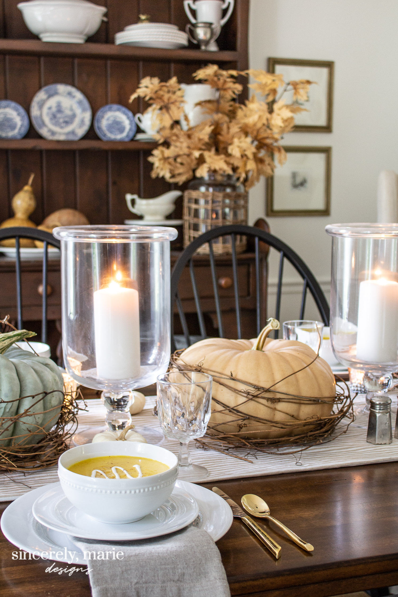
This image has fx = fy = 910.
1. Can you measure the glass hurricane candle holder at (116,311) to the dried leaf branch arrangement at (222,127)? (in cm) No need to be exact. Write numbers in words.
One hundred sixty centimetres
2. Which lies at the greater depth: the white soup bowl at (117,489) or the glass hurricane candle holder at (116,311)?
The glass hurricane candle holder
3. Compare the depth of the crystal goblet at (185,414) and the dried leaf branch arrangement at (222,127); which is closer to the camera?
The crystal goblet
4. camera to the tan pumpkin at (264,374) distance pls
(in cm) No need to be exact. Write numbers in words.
One hundred forty-seven centimetres
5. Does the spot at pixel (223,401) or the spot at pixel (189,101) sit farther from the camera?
The spot at pixel (189,101)
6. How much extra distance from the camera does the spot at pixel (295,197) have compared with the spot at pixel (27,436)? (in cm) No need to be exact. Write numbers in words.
Two hundred forty-three centimetres
